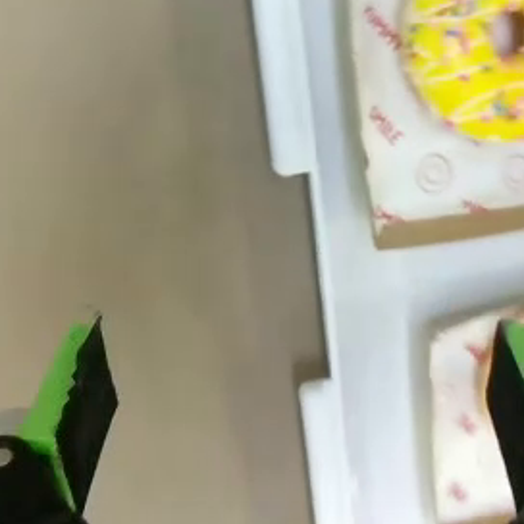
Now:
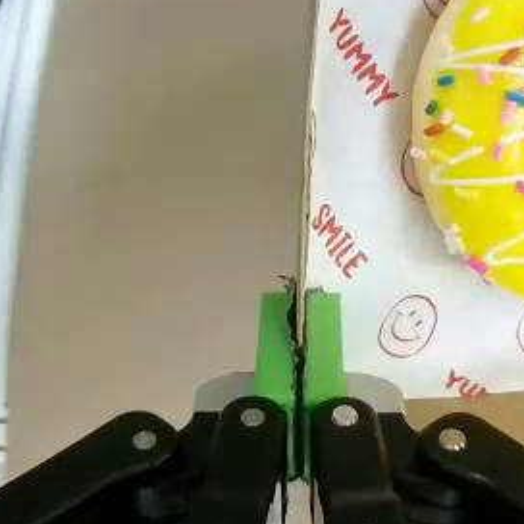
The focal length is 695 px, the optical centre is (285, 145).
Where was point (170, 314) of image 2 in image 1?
out of view
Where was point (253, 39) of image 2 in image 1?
out of view
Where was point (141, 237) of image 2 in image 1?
out of view
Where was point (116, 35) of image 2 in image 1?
out of view
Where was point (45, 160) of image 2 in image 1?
out of view
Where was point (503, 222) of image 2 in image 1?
moved
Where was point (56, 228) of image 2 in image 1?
out of view
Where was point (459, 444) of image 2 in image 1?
on the gripper
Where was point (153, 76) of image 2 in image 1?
out of view
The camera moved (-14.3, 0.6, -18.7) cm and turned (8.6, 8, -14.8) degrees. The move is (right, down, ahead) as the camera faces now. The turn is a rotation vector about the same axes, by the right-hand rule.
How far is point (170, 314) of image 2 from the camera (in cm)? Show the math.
Match in image 1: out of view, so can't triangulate
Estimated depth: about 45.1 cm
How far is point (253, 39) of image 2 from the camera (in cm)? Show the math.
Match in image 1: out of view, so can't triangulate
Estimated depth: about 45.3 cm
